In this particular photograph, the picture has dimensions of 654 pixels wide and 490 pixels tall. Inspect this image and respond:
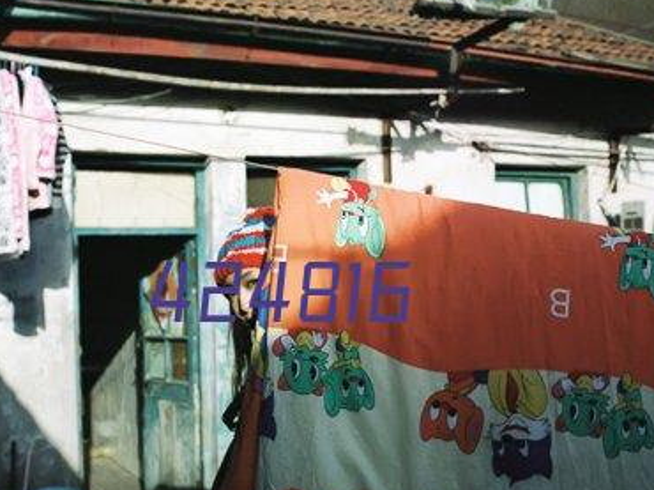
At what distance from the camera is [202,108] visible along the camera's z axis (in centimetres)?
748

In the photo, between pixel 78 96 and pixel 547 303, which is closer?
pixel 547 303

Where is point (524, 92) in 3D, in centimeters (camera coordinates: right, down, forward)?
(201, -154, 869)

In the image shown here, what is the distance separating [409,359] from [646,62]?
830 cm

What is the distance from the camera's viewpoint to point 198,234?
24.6ft

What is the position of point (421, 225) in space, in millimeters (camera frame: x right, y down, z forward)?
(306, -61, 2729)

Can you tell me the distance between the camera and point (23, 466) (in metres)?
6.69

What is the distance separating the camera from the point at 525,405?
8.82 feet

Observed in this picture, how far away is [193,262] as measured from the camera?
7535 millimetres

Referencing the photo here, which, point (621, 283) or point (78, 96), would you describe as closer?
point (621, 283)

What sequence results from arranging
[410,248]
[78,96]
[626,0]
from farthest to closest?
[626,0] > [78,96] > [410,248]

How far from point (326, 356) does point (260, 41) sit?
541 centimetres

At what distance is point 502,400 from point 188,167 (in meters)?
5.29

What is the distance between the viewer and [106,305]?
11.4 metres

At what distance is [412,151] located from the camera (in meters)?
8.28

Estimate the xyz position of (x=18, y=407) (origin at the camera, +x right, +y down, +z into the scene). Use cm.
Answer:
(-250, 132, 674)

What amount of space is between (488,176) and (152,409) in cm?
408

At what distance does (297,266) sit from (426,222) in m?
0.46

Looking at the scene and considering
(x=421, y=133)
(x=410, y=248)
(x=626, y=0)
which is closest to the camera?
(x=410, y=248)

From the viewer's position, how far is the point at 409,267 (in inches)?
105

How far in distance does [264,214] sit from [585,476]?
138 centimetres

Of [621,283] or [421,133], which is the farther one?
[421,133]

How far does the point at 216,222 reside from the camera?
7453 mm
